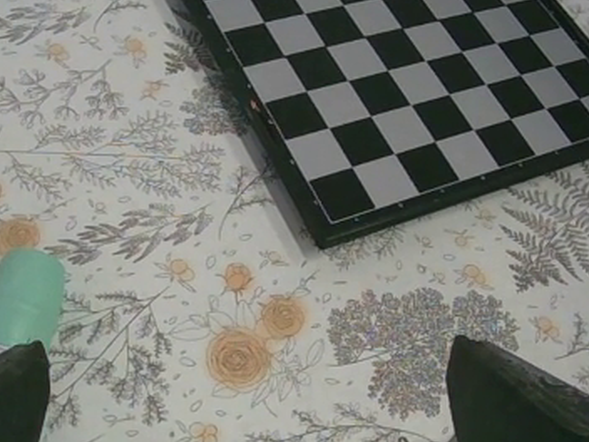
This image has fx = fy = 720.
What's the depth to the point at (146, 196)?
48.4 centimeters.
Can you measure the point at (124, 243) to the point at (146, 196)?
3.9 centimeters.
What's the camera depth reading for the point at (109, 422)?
39.8 centimeters.
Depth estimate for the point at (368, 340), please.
46.1 centimeters.
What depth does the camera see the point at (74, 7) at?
56.1 centimeters.
